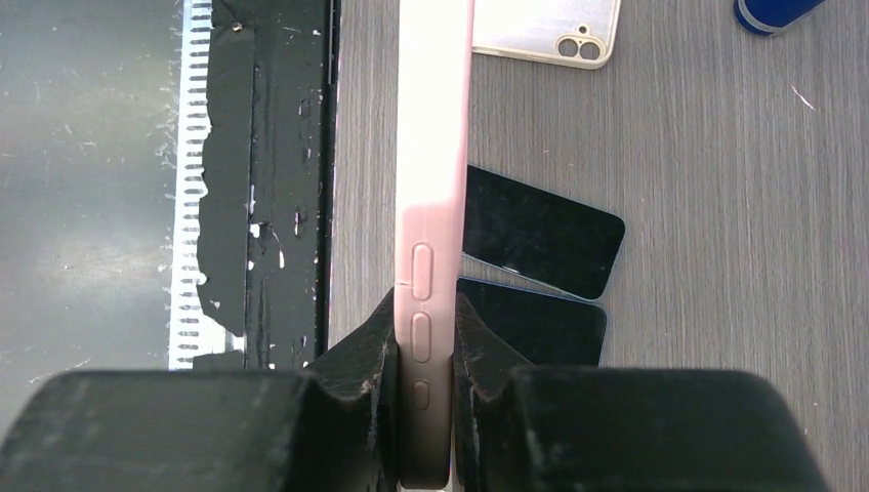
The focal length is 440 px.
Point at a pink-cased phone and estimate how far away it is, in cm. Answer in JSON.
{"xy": [436, 23], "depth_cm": 7.2}
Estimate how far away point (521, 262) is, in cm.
34.8
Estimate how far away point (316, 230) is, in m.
0.371
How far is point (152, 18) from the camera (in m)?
0.390
